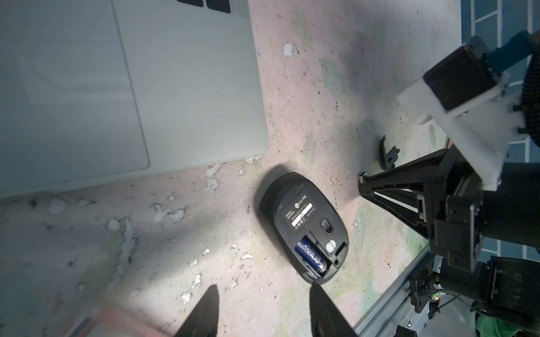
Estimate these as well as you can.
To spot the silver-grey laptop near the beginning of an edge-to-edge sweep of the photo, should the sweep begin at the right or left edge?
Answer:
left
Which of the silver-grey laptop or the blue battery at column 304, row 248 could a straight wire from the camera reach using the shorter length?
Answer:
the silver-grey laptop
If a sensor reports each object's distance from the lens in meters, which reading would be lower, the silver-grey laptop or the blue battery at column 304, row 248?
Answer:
the silver-grey laptop
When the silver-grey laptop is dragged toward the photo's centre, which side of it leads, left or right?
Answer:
right
